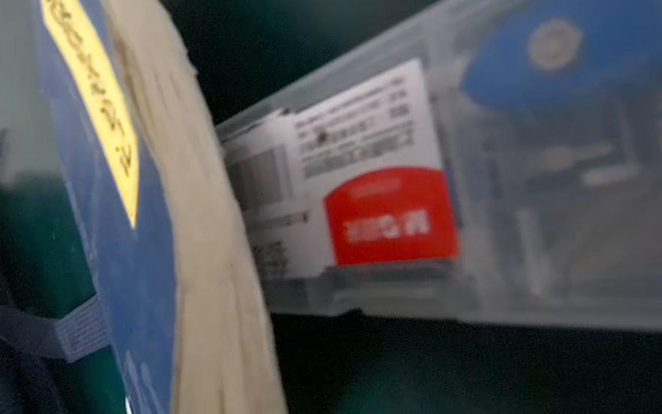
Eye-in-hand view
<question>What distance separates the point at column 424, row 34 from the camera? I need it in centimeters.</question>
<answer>Looks like 7.9 centimeters.</answer>
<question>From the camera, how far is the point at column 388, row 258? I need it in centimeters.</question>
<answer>Estimated at 9.0 centimeters.</answer>
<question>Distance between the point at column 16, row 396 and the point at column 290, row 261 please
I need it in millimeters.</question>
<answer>Around 262 millimeters.</answer>
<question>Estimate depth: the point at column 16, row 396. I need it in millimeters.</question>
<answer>It's about 268 millimeters away.</answer>
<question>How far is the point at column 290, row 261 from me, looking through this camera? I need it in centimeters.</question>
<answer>I'd estimate 10.6 centimeters.</answer>
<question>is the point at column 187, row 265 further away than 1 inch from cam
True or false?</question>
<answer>true</answer>
